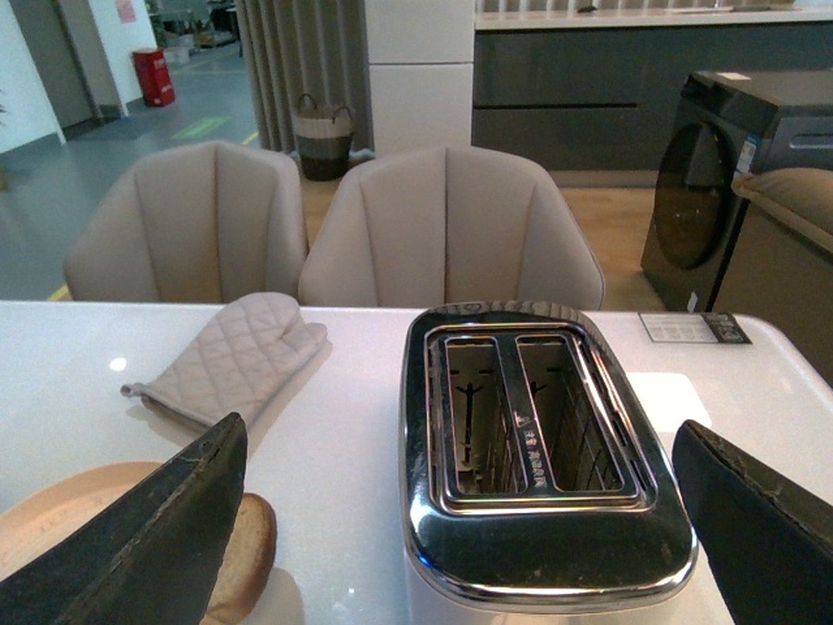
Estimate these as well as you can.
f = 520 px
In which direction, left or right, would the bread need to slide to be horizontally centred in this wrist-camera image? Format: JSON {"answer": "right"}
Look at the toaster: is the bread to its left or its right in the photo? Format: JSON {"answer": "left"}
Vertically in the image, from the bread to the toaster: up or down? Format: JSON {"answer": "up"}
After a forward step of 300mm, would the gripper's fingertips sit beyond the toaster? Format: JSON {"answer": true}
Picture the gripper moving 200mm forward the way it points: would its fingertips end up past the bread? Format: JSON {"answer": true}
